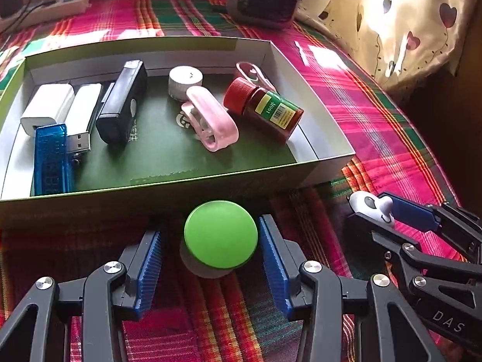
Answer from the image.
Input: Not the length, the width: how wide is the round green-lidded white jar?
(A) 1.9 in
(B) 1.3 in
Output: (B)
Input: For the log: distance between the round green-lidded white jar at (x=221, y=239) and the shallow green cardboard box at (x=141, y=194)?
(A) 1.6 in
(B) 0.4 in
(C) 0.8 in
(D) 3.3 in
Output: (A)
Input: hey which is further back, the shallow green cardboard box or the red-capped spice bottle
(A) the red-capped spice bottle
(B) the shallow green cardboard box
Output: (A)
